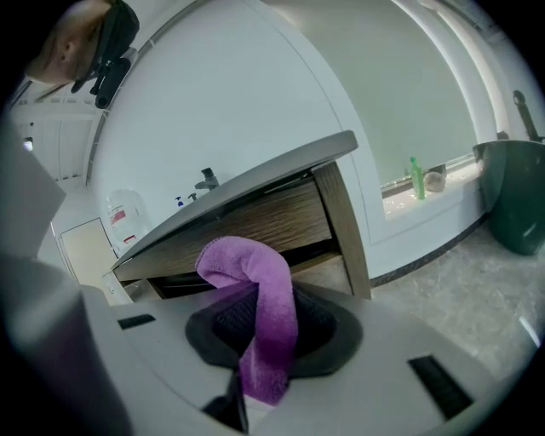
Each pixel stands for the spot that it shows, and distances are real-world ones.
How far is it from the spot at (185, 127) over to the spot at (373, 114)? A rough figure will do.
1.05 metres

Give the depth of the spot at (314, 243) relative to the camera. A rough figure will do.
0.11 metres

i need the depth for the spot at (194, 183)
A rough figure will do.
0.64 metres

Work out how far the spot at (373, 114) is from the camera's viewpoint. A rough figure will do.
0.48 metres

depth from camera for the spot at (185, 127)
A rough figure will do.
0.56 metres

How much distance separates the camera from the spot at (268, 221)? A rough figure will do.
0.10 metres

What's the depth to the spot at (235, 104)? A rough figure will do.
0.49 metres

